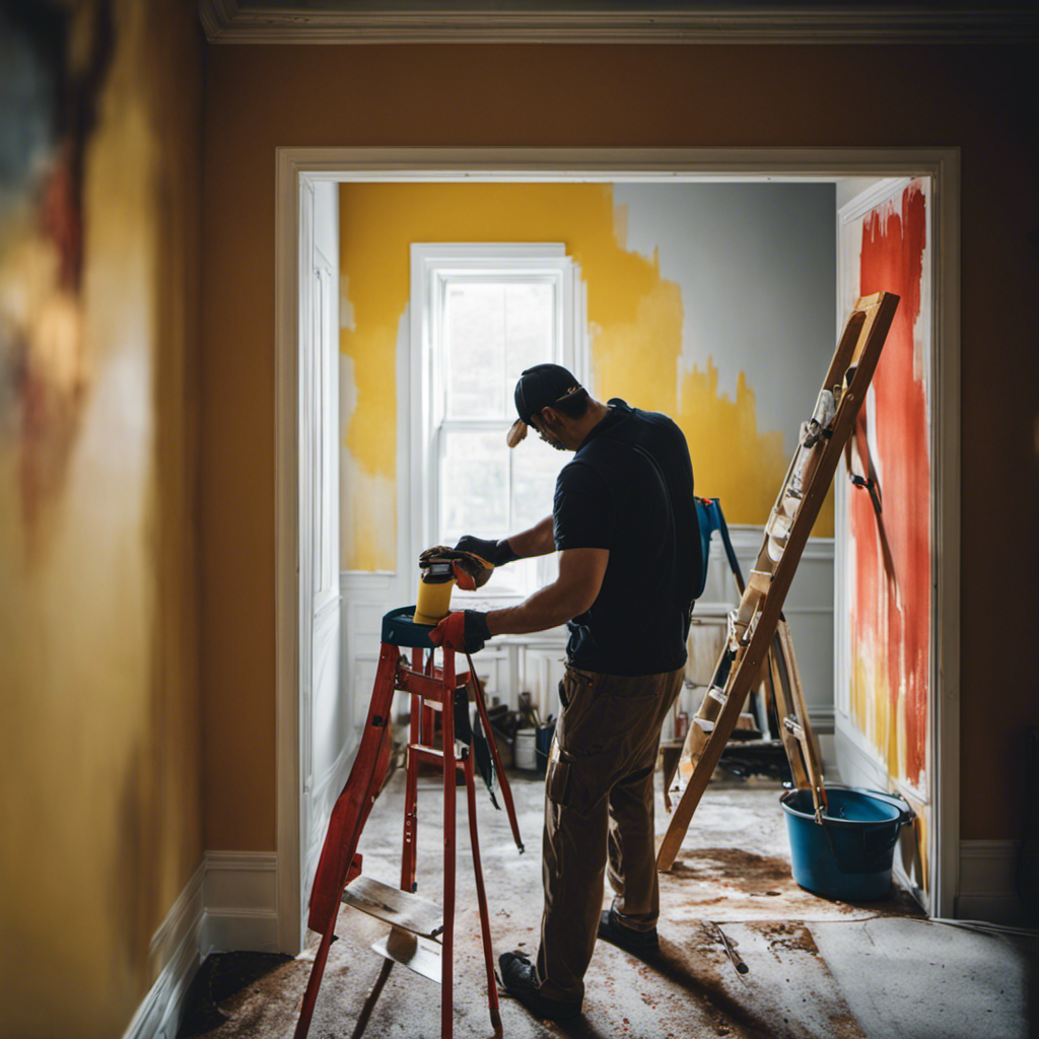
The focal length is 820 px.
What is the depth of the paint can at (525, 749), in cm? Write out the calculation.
Opposite edges: (527, 728), (526, 770)
Real size ~ 21.0 cm
Size in pixels = sqrt((527 - 526)**2 + (770 - 728)**2) = 42 px
Depth = focal length * real size / size in pixels = 820 * 21.0 / 42 = 410.0 cm
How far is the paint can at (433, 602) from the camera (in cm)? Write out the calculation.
Opposite edges: (436, 583), (429, 624)
Real size ~ 10.3 cm
Size in pixels = sqrt((436 - 429)**2 + (624 - 583)**2) = 42 px
Depth = focal length * real size / size in pixels = 820 * 10.3 / 42 = 201.1 cm
